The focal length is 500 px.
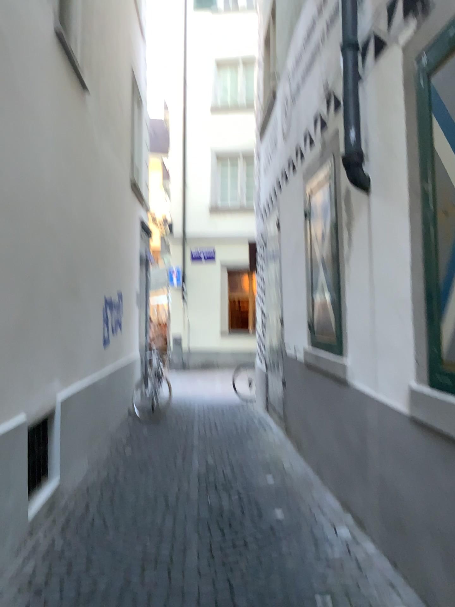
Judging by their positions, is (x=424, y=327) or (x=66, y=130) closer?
(x=424, y=327)

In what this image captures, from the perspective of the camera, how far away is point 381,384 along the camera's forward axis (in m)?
2.90

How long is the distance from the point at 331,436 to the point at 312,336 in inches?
37.7

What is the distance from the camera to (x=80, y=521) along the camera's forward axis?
332 centimetres

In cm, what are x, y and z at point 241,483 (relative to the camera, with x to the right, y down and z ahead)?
(13, 157, 425)

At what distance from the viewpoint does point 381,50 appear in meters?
2.74

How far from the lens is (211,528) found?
11.0 ft

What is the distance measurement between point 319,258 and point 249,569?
241 centimetres

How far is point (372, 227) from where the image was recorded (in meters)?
3.00

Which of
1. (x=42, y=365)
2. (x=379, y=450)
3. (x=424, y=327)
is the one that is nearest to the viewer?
(x=424, y=327)

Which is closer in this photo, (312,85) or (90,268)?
(312,85)

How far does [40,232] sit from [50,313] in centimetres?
60

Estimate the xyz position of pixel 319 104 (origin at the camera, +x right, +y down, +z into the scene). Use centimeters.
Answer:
(74, -153, 401)

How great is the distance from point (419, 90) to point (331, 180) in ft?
5.01

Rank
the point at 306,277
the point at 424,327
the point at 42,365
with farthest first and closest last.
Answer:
1. the point at 306,277
2. the point at 42,365
3. the point at 424,327

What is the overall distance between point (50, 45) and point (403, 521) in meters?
3.86

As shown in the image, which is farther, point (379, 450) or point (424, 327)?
point (379, 450)

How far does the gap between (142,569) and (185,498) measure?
1.19 m

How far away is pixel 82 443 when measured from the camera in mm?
4430

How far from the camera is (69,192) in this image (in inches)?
163

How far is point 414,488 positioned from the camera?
94.3 inches

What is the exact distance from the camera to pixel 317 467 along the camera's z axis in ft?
14.2

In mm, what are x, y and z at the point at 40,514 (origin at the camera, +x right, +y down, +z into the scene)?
(-1214, 1418, 3287)
